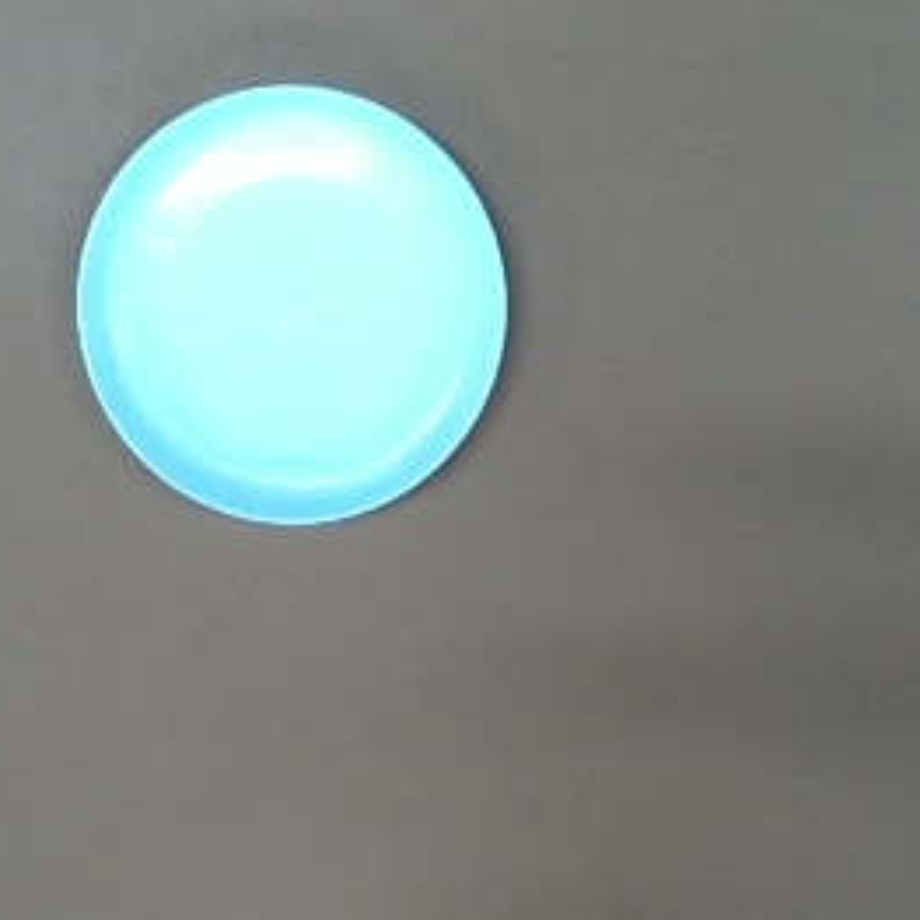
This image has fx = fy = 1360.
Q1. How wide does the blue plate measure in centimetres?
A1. ~18 cm.

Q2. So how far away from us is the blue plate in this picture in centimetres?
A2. ~59 cm.

